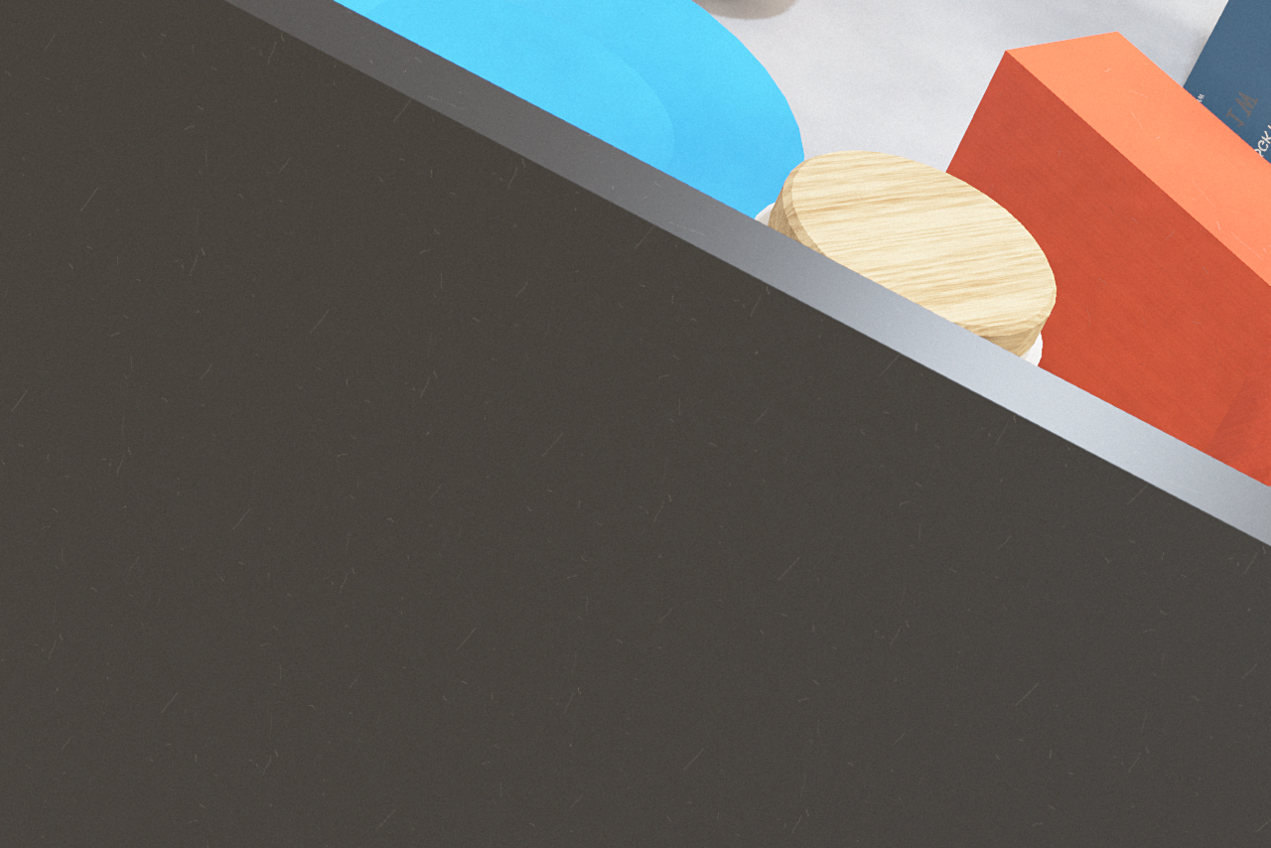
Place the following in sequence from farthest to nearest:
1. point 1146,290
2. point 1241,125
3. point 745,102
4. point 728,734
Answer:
point 1241,125, point 745,102, point 1146,290, point 728,734

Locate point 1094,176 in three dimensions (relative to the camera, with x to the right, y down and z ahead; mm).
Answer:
(149, -81, 1312)

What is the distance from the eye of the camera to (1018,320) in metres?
1.105

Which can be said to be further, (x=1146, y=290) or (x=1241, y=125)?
(x=1241, y=125)

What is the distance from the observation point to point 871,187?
1.133 m

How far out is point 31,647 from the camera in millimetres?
902

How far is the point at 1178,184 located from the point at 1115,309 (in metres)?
0.047

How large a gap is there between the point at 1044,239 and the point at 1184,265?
0.058 metres

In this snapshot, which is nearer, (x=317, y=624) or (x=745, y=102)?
(x=317, y=624)

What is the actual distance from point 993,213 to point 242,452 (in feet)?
1.145

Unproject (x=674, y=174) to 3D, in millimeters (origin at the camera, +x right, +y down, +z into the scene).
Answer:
(13, -84, 1361)

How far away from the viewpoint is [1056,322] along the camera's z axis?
133.4 cm

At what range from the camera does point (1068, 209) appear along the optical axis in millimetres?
1322

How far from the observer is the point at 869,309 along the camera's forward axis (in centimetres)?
80.3

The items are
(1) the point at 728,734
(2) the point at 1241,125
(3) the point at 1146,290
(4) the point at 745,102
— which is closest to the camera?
(1) the point at 728,734

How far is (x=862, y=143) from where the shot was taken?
143.5 centimetres

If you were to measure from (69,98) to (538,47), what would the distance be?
1.895 feet

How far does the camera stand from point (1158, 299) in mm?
1302

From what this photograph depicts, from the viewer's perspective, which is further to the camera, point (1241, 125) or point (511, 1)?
point (1241, 125)

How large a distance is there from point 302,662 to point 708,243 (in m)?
0.146

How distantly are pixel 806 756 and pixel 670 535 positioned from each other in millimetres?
57

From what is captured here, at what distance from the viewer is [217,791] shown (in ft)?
2.965

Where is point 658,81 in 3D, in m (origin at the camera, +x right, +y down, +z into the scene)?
(0.008, -0.119, 1.406)
